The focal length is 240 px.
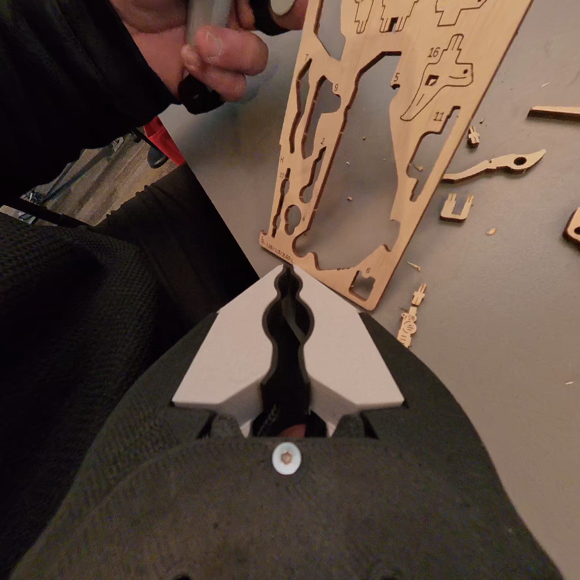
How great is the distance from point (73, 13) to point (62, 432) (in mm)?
288

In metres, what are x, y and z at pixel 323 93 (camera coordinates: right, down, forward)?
(0.025, -0.148, 0.184)

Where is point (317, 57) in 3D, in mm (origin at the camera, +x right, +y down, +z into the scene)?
(13, -111, 116)

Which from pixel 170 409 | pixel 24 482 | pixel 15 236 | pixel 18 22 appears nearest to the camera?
pixel 170 409

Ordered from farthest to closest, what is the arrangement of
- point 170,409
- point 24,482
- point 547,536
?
point 24,482, point 547,536, point 170,409

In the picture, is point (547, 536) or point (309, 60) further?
point (309, 60)

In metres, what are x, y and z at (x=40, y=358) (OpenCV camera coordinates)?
(-0.131, 0.036, 0.128)

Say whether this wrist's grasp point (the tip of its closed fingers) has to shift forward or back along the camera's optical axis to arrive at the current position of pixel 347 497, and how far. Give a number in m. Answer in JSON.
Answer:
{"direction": "back", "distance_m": 0.108}

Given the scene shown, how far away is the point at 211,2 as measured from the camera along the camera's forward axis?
6.13 inches

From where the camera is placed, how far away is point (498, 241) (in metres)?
0.111

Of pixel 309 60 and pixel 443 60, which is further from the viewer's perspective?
pixel 309 60

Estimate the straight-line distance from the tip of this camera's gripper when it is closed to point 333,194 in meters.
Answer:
0.055

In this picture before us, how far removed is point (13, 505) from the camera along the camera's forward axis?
10.6cm

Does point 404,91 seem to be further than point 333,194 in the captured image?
No

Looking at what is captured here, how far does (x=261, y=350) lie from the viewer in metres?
0.079

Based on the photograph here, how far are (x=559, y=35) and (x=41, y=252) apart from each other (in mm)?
299

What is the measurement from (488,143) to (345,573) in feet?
0.564

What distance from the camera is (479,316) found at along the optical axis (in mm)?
107

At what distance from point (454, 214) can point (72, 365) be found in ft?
0.720

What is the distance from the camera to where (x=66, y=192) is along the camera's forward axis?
2221 mm

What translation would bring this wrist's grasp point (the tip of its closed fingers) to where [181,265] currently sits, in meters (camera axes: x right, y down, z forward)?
(-0.096, -0.006, 0.060)

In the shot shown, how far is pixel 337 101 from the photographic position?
0.174 m

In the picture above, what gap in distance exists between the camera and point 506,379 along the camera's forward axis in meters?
0.098

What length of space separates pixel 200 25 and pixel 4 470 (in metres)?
0.272

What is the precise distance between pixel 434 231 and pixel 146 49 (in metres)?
0.260

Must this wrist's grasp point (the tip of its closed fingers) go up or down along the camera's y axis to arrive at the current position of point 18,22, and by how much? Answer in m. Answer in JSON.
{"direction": "up", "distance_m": 0.181}

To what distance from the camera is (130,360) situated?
0.147 m
